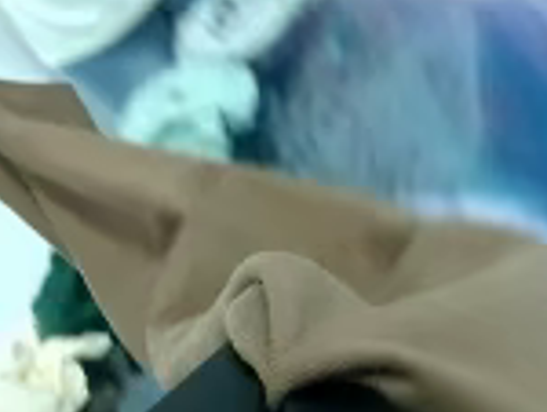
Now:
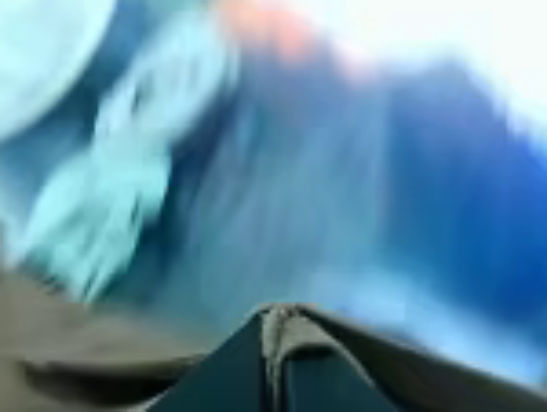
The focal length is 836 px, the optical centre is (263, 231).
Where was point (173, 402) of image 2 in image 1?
on the gripper
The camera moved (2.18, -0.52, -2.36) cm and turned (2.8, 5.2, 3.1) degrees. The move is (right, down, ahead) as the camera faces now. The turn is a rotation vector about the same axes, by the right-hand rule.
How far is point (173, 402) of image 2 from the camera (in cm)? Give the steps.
Match in image 1: it moves with the camera, so can't triangulate
Estimated depth ~ 12.3 cm
